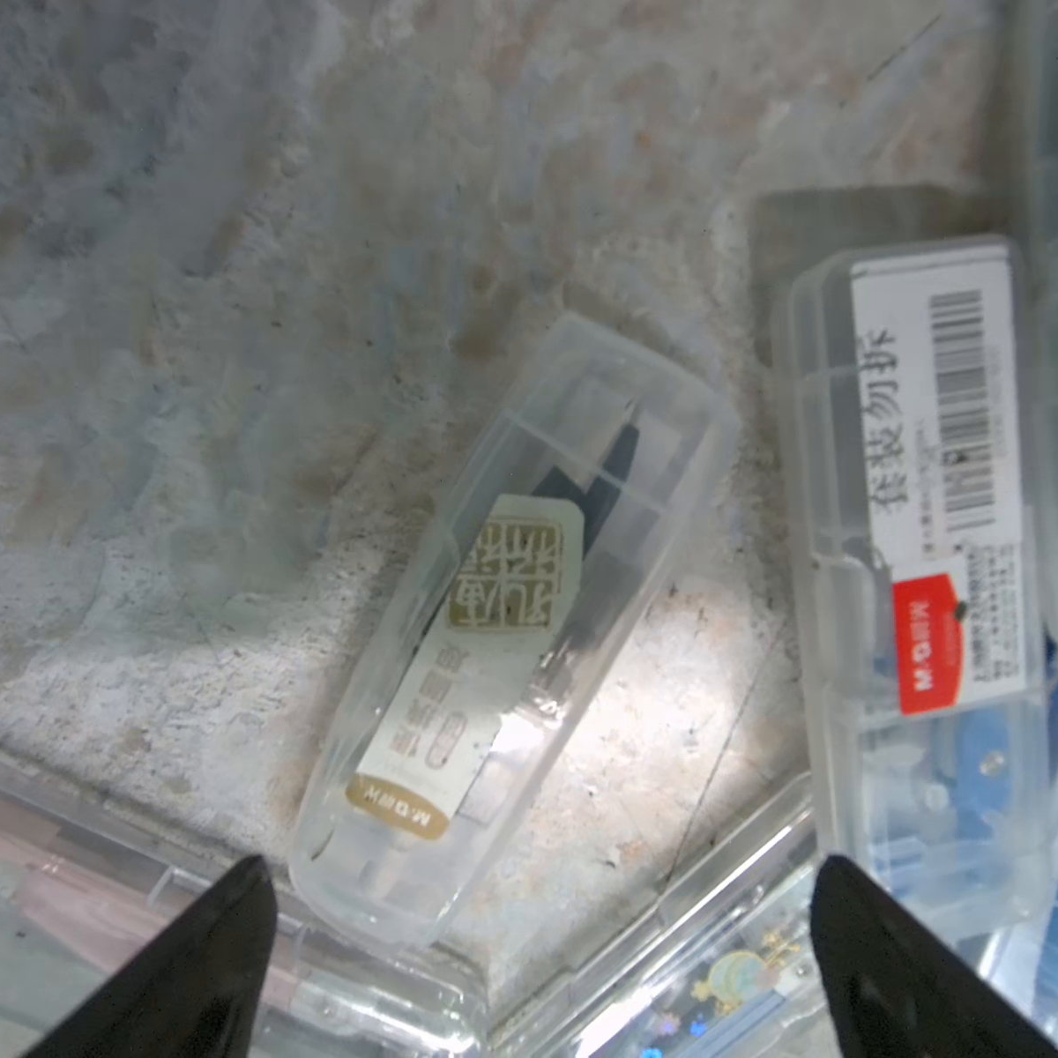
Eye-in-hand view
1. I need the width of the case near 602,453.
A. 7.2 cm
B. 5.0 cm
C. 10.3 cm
B
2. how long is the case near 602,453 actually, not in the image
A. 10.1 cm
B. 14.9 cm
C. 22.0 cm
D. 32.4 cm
B
